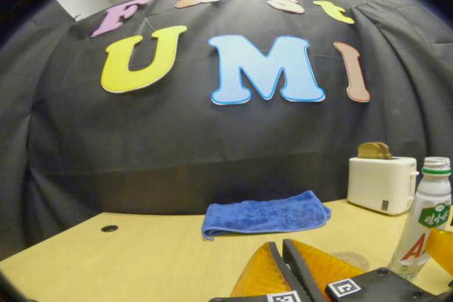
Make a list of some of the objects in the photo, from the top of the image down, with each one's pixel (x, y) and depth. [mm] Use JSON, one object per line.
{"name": "blue letter", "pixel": [288, 55], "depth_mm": 543}
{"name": "yellow letter", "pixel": [116, 77], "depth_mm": 504}
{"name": "orange letter", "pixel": [357, 91], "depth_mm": 554}
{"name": "bread slice", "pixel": [374, 150], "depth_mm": 405}
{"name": "blue towel", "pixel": [304, 211], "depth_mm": 461}

